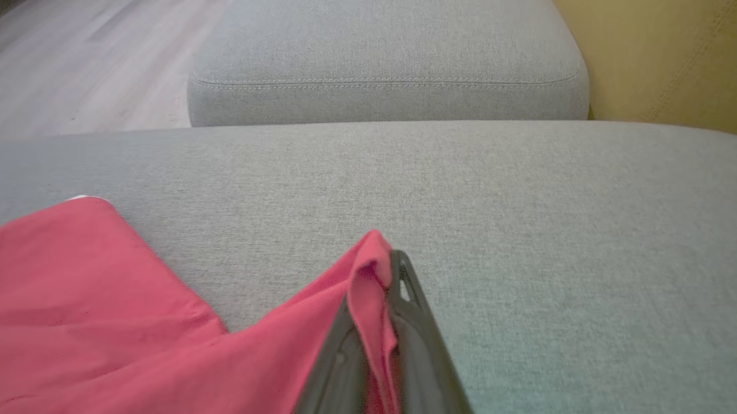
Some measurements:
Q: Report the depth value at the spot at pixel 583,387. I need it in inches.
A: 5.4 inches
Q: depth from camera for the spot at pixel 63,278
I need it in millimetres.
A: 173 millimetres
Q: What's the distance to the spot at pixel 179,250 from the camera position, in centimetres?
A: 20.2 centimetres
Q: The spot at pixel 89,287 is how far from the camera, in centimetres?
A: 17.0 centimetres
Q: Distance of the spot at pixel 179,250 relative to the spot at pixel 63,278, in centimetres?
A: 5.9 centimetres
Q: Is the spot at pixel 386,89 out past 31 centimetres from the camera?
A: yep
